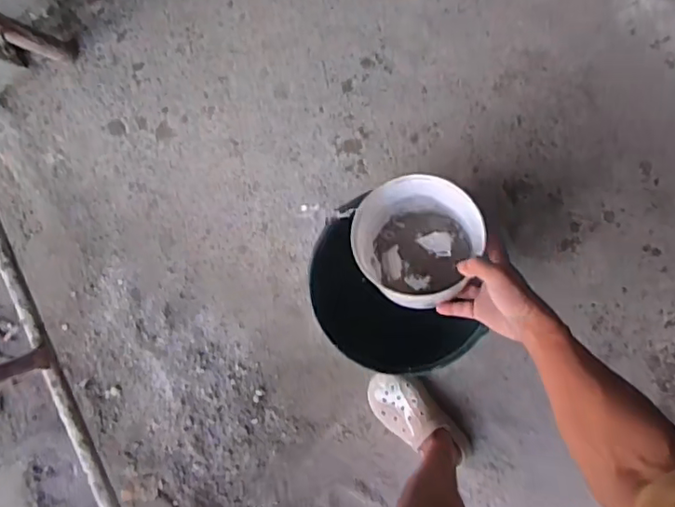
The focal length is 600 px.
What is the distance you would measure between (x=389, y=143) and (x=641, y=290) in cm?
61.0

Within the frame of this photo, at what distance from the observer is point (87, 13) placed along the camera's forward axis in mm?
1320

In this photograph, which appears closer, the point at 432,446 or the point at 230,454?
the point at 432,446

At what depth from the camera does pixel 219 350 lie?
4.390 feet

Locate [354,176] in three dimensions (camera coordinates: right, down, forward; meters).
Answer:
(0.036, -0.165, 1.299)

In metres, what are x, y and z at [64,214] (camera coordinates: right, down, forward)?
(-0.610, -0.086, 1.341)

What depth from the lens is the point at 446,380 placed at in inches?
52.09

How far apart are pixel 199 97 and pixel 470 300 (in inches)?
31.63

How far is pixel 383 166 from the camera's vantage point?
128.5cm

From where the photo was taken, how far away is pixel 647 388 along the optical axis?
4.190 feet

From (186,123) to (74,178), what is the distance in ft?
0.926

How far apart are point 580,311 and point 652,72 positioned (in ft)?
1.672

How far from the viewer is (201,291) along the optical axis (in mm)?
1342

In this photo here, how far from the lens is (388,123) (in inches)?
50.39

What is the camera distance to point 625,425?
53.0 centimetres

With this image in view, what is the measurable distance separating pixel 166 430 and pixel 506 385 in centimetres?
73.6

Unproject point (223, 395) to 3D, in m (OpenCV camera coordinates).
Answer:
(-0.251, 0.313, 1.329)

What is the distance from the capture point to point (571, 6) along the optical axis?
4.018 ft

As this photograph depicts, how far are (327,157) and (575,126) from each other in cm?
52.0
